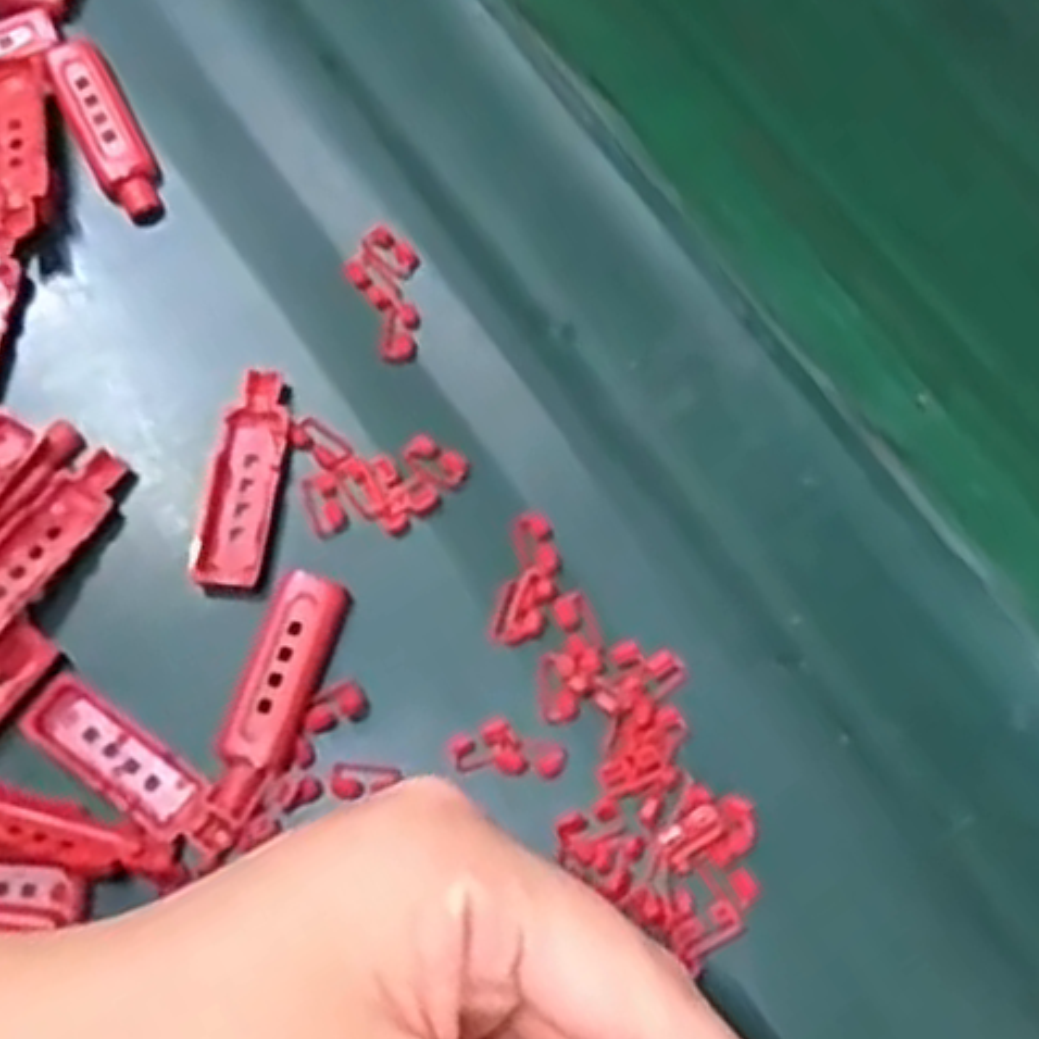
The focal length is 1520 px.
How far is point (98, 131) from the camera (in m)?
0.387
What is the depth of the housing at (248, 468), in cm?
35.9
